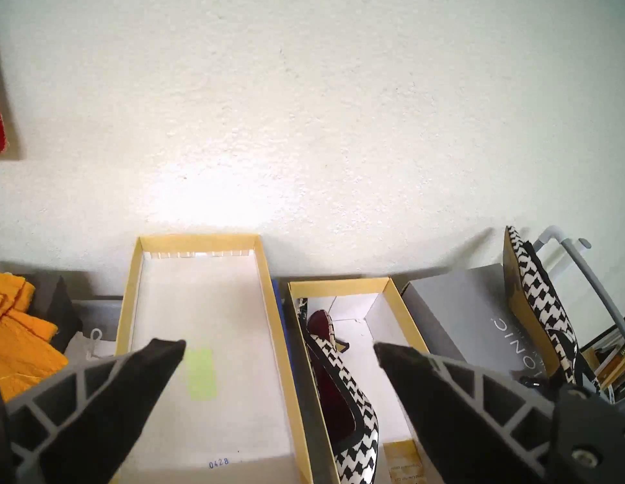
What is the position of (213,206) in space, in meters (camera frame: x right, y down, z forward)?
(-0.114, -0.043, 0.361)

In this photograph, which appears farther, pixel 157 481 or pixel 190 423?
pixel 190 423

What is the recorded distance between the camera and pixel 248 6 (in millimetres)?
230

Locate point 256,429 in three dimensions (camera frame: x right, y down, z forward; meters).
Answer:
(-0.046, 0.163, 0.252)

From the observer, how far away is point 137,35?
0.223 m

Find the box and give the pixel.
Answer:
(403, 429)

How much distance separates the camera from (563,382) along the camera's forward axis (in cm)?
28.7

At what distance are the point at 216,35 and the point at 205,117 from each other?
72 mm

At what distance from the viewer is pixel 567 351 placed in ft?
0.991

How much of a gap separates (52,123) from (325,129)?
26.5 cm

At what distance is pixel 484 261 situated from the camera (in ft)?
1.832

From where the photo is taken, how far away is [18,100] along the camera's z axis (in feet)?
0.742

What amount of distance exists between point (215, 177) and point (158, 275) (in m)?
0.137

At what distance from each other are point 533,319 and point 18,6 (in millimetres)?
579

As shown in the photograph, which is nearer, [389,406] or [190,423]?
[190,423]

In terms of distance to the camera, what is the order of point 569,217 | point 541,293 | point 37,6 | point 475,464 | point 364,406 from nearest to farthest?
point 475,464
point 37,6
point 364,406
point 541,293
point 569,217

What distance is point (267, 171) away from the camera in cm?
34.2

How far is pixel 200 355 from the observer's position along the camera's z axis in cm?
29.3
